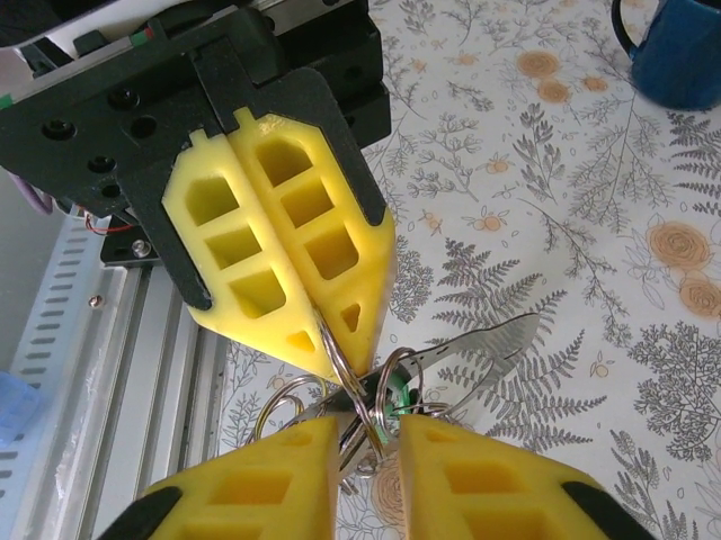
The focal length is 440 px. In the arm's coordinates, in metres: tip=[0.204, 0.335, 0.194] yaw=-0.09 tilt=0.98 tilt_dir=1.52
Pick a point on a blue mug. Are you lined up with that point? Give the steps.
Blue mug: pixel (677, 61)
Where the gripper would land, going straight down: (385, 495)
Gap right in the image ≈ 0.242 m
Gap up in the image ≈ 0.294 m
Image right, in the arm's axes = (cos(yaw), sin(yaw)) = (cos(-0.09), sin(-0.09)) = (0.996, -0.090)
Image up, in the arm's axes = (-sin(yaw), cos(yaw)) = (0.090, 0.996)
Move = gap right × image right + gap up × image up = 0.242 × (0.996, -0.090) + 0.294 × (0.090, 0.996) = (0.267, 0.271) m
New position = tip + move = (0.204, 0.335) + (0.267, 0.271) = (0.471, 0.606) m
Distance to move = √(0.267² + 0.271²) = 0.380 m
Lined up (within 0.02 m)? 0.380 ≥ 0.02, so no
